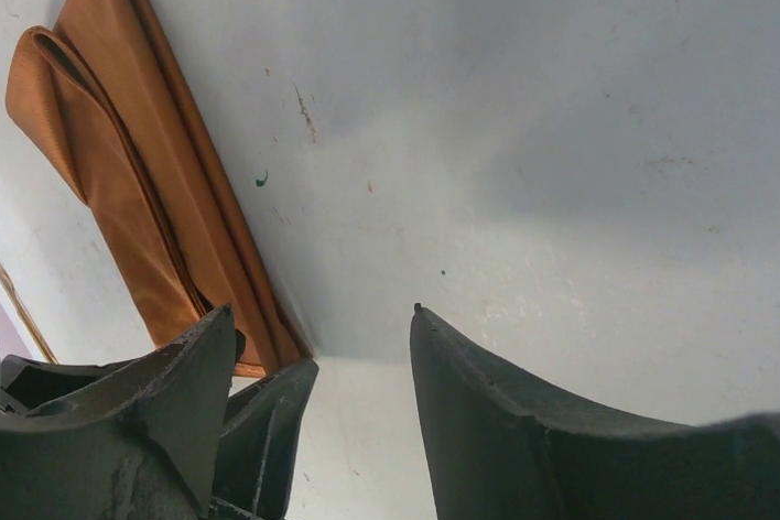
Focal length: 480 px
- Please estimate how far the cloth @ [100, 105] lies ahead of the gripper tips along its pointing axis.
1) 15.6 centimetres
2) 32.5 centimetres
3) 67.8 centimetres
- 1
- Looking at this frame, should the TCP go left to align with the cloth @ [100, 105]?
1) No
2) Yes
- 2
